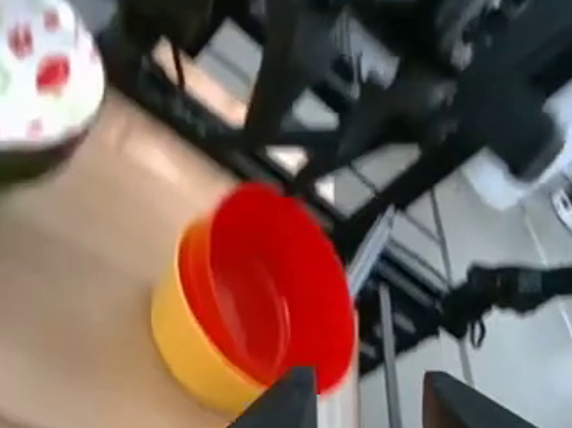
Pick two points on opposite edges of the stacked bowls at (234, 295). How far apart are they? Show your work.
Actual size ≈ 11.4 cm
Edges: (153, 308), (346, 279)
Apparent size = √((346 − 153)² + (308 − 279)²) = 195 px
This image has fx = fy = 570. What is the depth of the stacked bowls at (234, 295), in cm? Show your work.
Depth = focal length × actual size / apparent size = 570 × 11.4 / 195 = 33.3 cm
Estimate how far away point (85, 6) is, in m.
0.620
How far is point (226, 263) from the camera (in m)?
0.344
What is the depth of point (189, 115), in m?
0.693
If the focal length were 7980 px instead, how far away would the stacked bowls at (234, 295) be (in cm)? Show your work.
Depth = focal length × actual size / apparent size = 7980 × 11.4 / 195 = 466.5 cm
